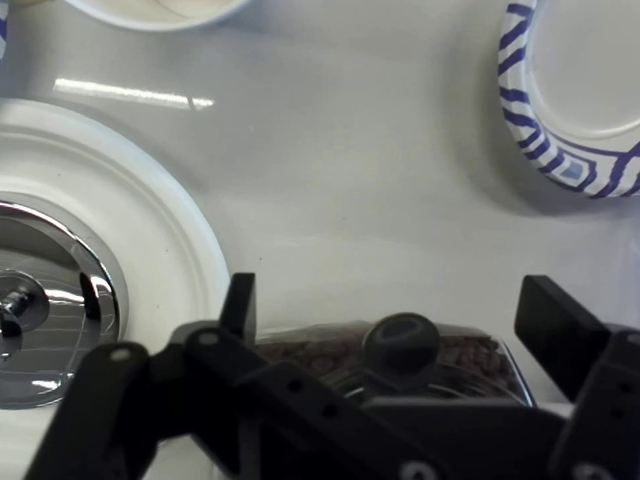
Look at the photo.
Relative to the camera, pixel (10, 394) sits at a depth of 280 mm.
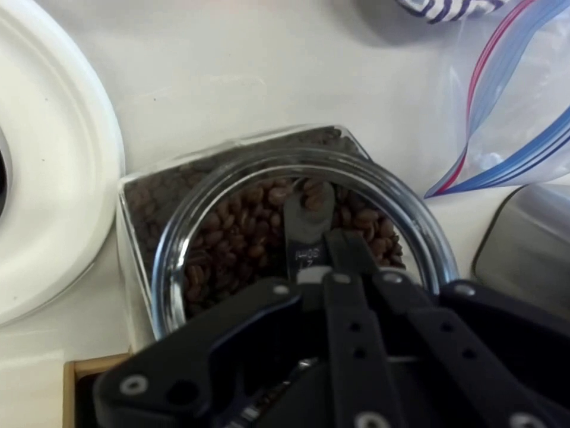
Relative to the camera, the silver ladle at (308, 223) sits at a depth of 205 mm.
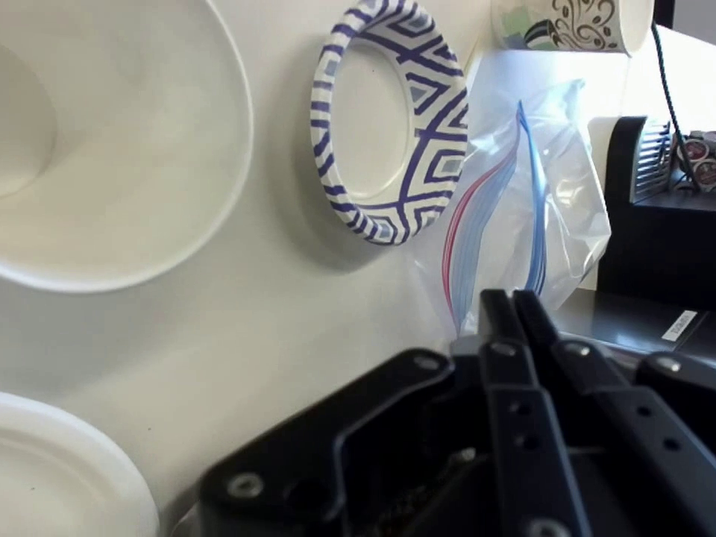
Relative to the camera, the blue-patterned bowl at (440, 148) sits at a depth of 396 mm.
